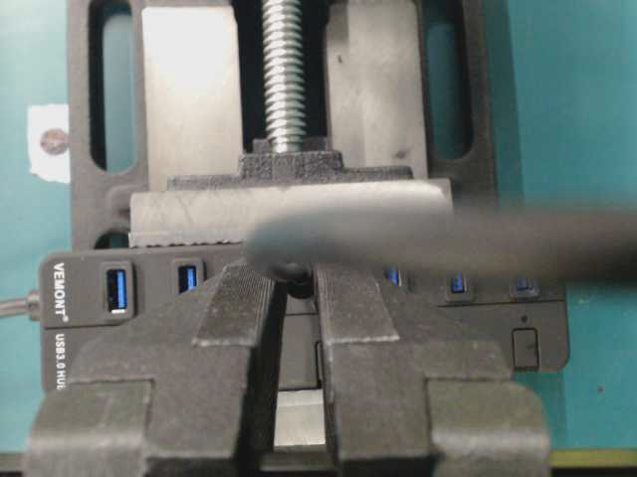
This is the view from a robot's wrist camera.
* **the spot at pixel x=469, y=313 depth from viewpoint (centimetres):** 20
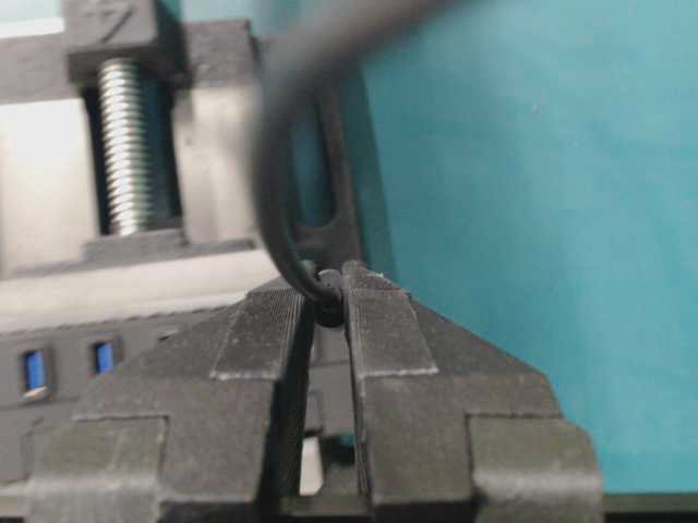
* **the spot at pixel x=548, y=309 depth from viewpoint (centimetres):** 30
